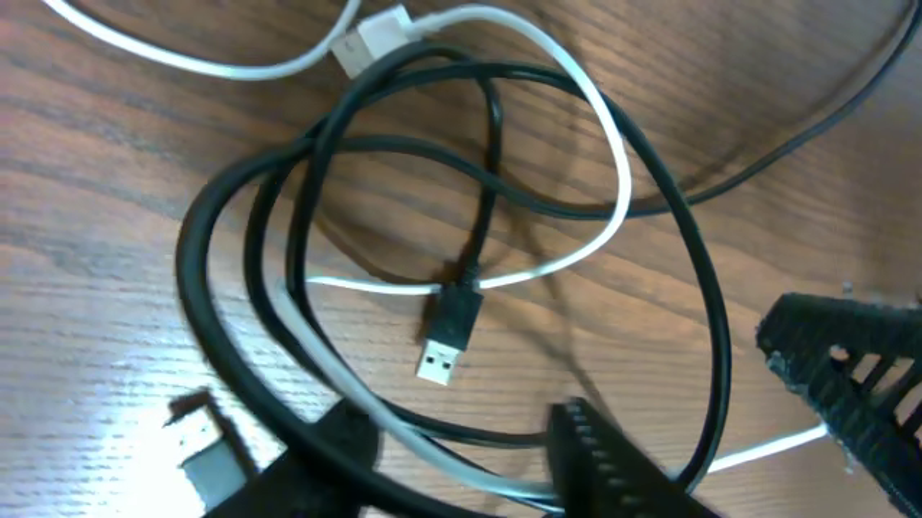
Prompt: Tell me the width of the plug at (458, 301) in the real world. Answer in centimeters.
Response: Roughly 1.5cm.

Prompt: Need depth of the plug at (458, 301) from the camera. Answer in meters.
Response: 0.164m.

